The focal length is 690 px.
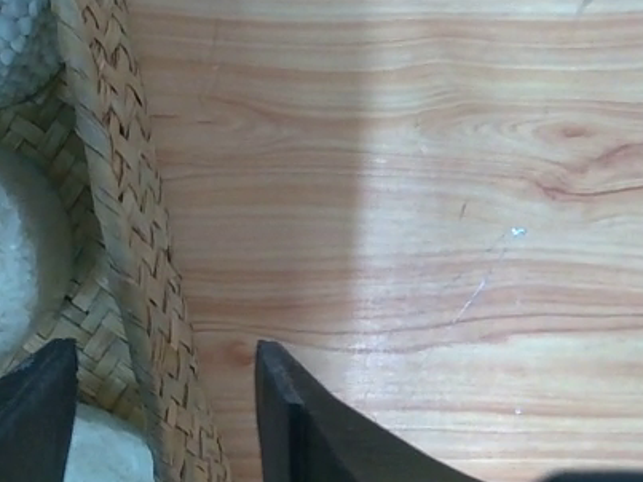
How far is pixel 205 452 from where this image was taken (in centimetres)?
17.7

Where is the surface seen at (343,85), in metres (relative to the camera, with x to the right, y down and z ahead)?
(0.005, -0.041, 0.188)

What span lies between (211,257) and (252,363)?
34mm

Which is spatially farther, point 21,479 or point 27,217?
point 27,217

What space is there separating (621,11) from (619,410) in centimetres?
10.7

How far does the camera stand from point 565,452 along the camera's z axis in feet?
0.69

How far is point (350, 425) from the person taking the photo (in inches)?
3.86

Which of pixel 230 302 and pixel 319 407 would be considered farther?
pixel 230 302

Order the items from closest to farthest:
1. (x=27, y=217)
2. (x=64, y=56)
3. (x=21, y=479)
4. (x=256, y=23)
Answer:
(x=21, y=479), (x=64, y=56), (x=27, y=217), (x=256, y=23)

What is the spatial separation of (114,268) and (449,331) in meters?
0.10

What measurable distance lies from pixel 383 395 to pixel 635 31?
0.11 meters

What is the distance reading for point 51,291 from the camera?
16.5 centimetres

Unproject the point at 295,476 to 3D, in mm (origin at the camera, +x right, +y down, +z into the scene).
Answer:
(-4, 32, 94)

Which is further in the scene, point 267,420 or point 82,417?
point 82,417

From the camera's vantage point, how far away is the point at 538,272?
20.0 cm

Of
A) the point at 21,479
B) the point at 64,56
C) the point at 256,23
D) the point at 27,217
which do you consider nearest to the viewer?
the point at 21,479

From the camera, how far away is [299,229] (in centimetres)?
19.5

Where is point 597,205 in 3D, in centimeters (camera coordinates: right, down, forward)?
(7.1, -0.9, 19.6)

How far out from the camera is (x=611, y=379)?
0.677ft

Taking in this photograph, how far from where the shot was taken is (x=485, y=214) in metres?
0.20

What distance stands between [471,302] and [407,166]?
1.66 inches

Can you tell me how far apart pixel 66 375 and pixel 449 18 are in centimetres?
13.0

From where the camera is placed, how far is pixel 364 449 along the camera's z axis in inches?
3.48
